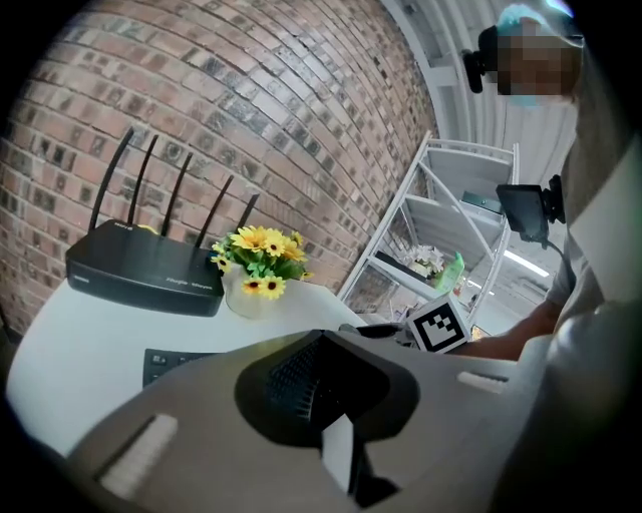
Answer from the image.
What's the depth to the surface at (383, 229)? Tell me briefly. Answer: I'd say 79.7 cm.
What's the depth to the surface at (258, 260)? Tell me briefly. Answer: The camera is 24.0 cm from the surface at (258, 260).
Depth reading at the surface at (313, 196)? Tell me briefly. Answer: It's about 52.3 cm away.
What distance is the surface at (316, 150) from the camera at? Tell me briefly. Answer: Depth: 44.9 cm.
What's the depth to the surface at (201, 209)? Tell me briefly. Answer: Roughly 32.8 cm.
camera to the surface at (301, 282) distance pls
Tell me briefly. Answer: The surface at (301, 282) sits about 64.7 cm away.
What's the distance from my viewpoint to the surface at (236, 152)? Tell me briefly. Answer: About 32.1 cm from the camera.
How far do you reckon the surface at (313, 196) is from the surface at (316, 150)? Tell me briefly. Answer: ~16.1 cm
